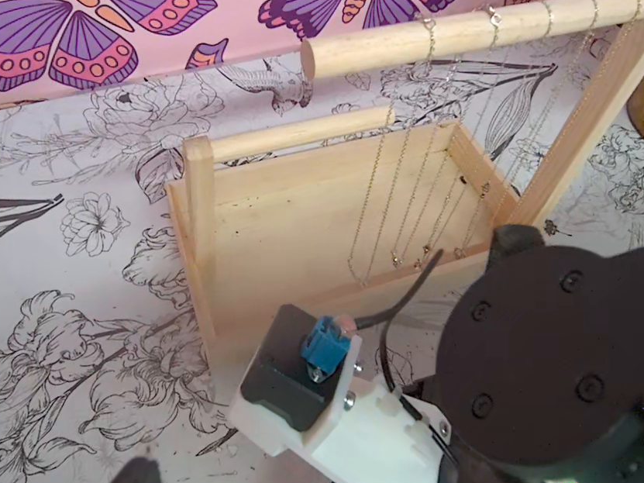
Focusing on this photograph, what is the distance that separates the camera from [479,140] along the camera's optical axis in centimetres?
57.4

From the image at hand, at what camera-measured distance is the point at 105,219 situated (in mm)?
455

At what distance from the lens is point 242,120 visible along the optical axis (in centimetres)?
54.5

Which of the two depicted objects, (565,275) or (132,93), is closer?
(565,275)

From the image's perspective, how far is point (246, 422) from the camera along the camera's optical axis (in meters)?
0.208

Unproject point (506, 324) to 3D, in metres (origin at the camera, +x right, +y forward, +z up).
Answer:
(0.051, 0.150, -0.021)

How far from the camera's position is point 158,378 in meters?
0.386

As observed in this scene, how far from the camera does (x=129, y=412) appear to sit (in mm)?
370

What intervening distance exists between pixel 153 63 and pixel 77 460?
405 mm

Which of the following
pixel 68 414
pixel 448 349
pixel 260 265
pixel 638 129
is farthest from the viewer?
pixel 638 129

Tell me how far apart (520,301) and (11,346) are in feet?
1.217

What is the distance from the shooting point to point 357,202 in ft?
1.639

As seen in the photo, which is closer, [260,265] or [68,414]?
[68,414]

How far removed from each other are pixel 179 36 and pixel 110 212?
0.750 ft

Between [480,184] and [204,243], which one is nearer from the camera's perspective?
[204,243]

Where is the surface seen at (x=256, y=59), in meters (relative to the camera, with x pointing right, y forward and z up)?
(-0.083, 0.633, 0.214)

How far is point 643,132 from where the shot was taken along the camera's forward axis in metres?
0.612

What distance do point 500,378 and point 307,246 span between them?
32.9cm

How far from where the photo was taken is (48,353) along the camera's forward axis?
1.263 ft

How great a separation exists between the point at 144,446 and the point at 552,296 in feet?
0.997

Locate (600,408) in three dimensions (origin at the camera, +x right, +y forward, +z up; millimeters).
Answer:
(62, 121, -34)

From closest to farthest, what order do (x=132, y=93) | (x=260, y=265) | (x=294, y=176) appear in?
1. (x=260, y=265)
2. (x=294, y=176)
3. (x=132, y=93)

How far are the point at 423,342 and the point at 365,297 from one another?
0.062 meters
